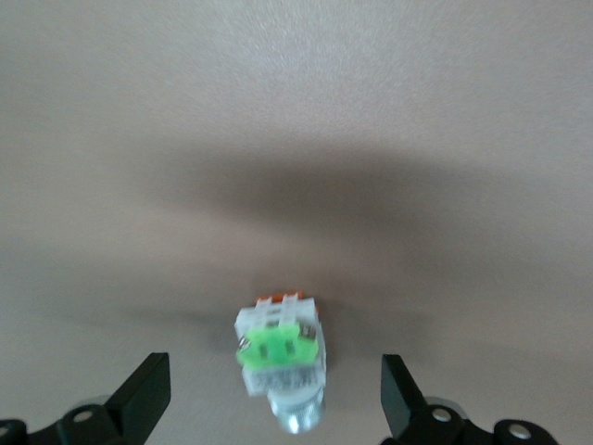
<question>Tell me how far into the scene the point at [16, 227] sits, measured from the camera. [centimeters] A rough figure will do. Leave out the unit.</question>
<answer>17</answer>
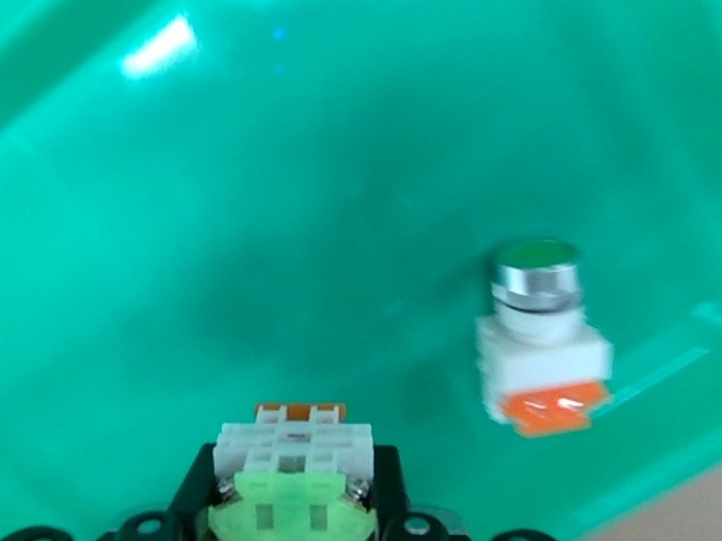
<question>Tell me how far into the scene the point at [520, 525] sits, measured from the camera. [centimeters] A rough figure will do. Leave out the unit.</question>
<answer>24</answer>
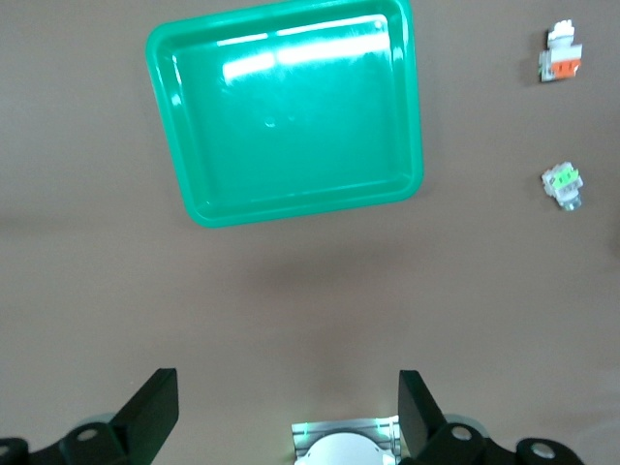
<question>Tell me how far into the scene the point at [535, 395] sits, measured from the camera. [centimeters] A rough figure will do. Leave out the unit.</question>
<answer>65</answer>
